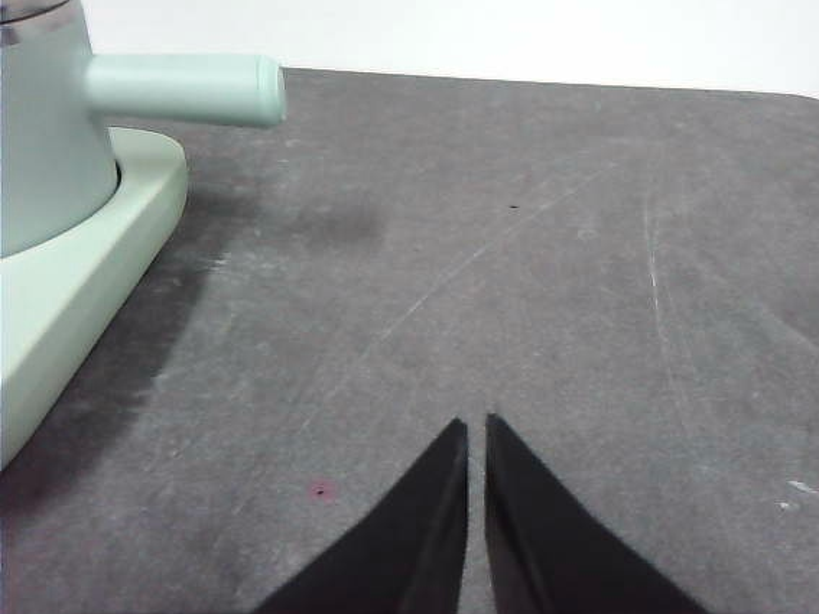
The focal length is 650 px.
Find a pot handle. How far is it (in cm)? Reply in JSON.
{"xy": [188, 88], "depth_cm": 27.9}
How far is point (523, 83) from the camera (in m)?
0.698
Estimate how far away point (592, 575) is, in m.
0.072
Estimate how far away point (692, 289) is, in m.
0.382
